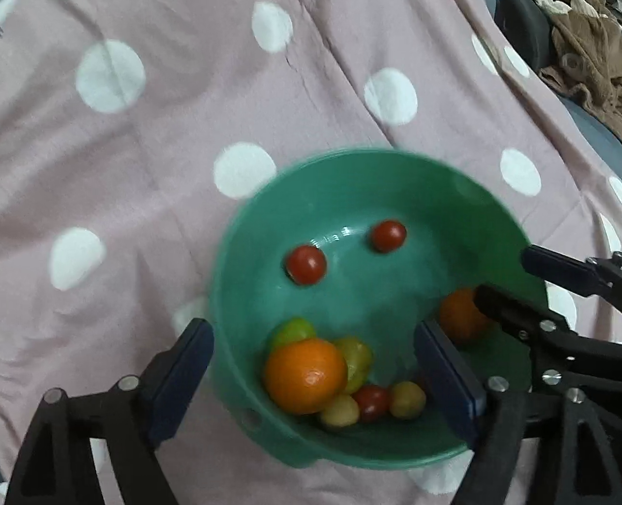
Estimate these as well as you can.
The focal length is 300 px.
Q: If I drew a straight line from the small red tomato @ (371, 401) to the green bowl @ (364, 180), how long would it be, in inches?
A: 6.2 inches
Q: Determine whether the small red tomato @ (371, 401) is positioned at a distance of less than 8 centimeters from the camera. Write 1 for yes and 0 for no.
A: 0
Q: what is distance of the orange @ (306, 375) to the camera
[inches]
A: 5.6 inches
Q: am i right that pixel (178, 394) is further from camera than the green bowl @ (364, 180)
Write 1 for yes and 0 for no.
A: 0
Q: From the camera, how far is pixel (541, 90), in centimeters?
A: 35.6 centimeters
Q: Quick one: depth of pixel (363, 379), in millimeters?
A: 175 millimeters
